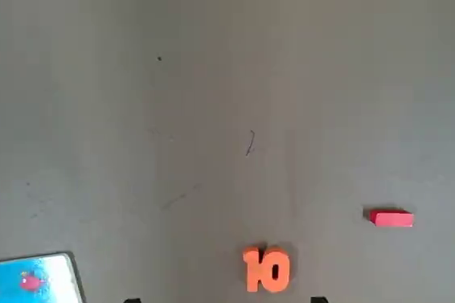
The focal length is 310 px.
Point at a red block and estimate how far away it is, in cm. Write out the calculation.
Position in the image: (392, 219)
Edges: (370, 218), (413, 218)
Apparent size = 413 - 370 = 43 px
Actual size ≈ 3.4 cm
Distance = focal length · actual size / apparent size = 310 · 3.4 / 43 = 24.5 cm
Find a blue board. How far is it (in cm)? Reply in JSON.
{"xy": [26, 284], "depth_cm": 27.6}
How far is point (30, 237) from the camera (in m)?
0.272
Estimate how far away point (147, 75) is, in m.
0.248
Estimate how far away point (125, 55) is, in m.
0.245
